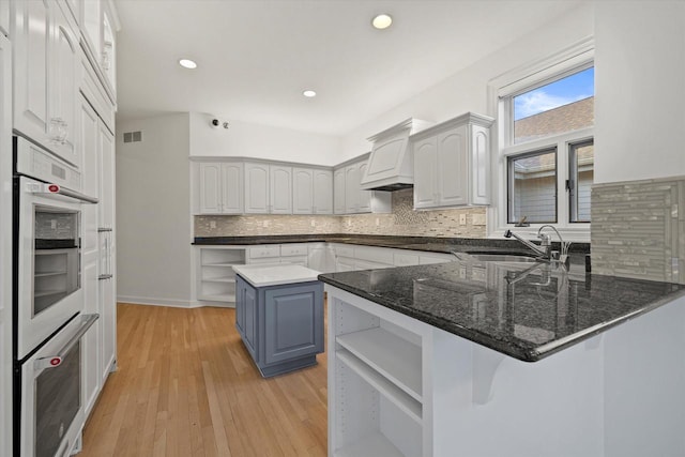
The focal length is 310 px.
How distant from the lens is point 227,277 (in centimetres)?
489

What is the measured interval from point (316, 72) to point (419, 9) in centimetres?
140

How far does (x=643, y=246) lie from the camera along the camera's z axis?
1.25 metres

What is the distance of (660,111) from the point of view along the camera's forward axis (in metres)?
1.24

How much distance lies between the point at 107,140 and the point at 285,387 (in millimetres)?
2241

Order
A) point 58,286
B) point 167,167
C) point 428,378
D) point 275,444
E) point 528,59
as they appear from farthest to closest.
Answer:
point 167,167, point 528,59, point 275,444, point 58,286, point 428,378

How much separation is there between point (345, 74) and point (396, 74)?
1.98 ft

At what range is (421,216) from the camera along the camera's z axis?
4.22m

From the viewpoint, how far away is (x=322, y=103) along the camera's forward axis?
444 centimetres

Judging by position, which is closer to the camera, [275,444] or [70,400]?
[70,400]

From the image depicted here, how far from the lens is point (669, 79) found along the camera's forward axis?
1.21m

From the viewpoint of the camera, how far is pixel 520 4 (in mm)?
2479

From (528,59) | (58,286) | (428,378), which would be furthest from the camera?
(528,59)

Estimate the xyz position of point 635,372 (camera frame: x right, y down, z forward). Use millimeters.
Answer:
(1180, 583, 1231)

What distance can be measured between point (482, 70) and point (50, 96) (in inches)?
141

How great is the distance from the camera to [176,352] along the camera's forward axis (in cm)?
286

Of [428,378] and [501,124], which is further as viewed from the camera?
[501,124]

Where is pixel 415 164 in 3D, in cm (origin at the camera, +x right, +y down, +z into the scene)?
(89, -78, 373)

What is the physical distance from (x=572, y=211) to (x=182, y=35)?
154 inches

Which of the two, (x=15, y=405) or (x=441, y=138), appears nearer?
(x=15, y=405)

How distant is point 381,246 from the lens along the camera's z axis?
3982 mm

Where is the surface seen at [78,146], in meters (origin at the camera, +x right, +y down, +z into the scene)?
(-1.33, -0.42, 1.54)

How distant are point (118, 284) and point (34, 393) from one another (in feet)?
15.0
